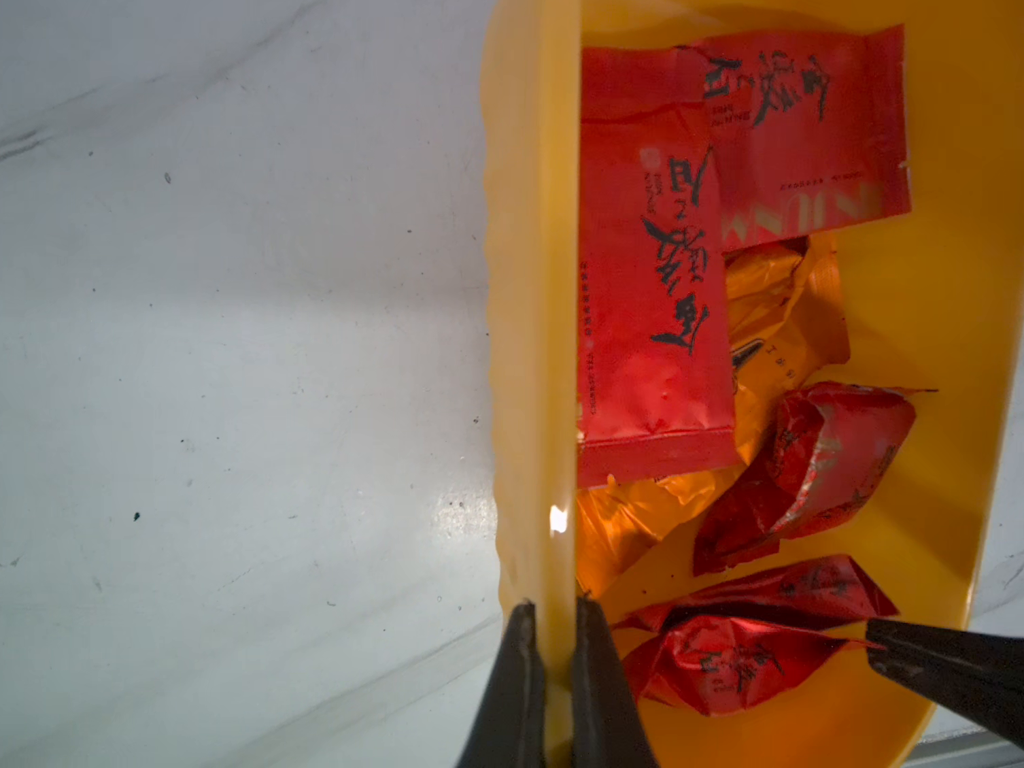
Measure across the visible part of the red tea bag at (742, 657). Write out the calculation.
Actual size: about 3.2 cm
Edges: (734, 712), (748, 620)
Size in pixels = sqrt((748 - 734)^2 + (712 - 620)^2) = 93 px
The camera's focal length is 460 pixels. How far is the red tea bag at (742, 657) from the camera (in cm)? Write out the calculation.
Depth = focal length * actual size / size in pixels = 460 * 3.2 / 93 = 15.8 cm
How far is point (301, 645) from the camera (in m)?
0.200
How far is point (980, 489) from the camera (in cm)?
16.4
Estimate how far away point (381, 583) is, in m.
0.202
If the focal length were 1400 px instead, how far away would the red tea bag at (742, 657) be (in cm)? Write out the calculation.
Depth = focal length * actual size / size in pixels = 1400 * 3.2 / 93 = 48.2 cm
